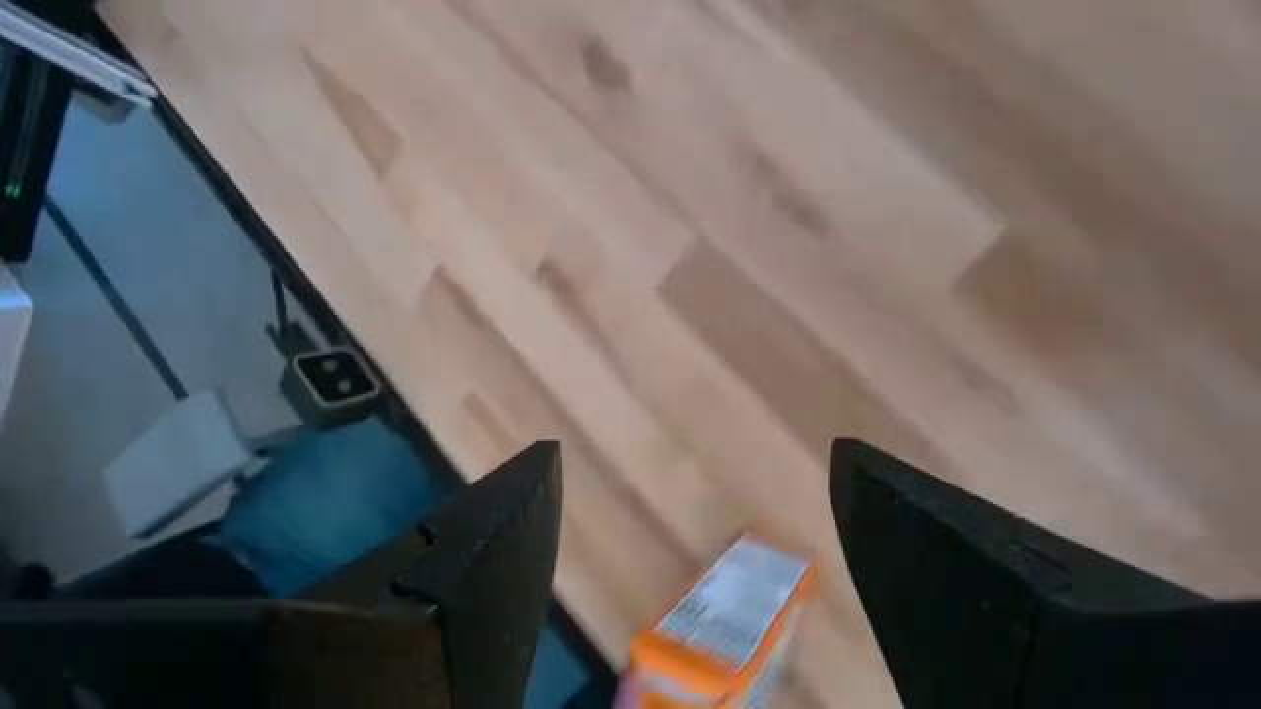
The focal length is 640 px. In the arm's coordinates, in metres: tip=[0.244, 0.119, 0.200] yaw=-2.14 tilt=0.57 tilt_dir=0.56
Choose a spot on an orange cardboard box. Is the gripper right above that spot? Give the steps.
Orange cardboard box: at (712, 652)
Spot straight below the gripper: (896, 346)
Gap right in the picture ≈ -0.041 m
Gap up in the picture ≈ -0.105 m
Picture right, in the arm's axes = (cos(yaw), sin(yaw)) = (cos(-2.14), sin(-2.14)) = (-0.539, -0.842)
Picture up, in the arm's axes = (-sin(yaw), cos(yaw)) = (0.842, -0.539)
Move = gap right × picture right + gap up × picture up = -0.041 × (-0.539, -0.842) + (-0.105) × (0.842, -0.539) = (-0.066, 0.091) m
Target = tip + move = (0.244, 0.119) + (-0.066, 0.091) = (0.178, 0.210) m
Length of the move = √((-0.066)² + 0.091²) = 0.112 m
Lined up (within 0.02 m)? 0.112 ≥ 0.02, so no
